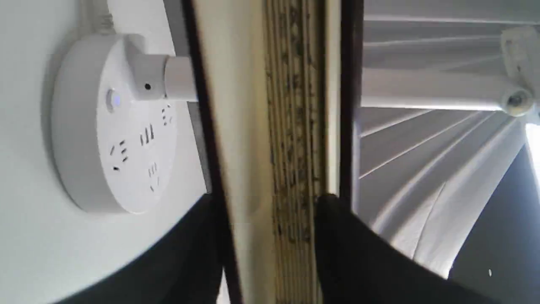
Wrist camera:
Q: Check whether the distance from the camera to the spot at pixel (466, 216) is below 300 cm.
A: Yes
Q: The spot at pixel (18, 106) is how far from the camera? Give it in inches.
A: 8.7 in.
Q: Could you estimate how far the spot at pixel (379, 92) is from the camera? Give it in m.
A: Roughly 0.280 m.
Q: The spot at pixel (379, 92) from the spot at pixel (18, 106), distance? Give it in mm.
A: About 234 mm.
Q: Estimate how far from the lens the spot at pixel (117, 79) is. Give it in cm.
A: It's 26.5 cm away.
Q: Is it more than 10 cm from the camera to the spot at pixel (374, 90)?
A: Yes
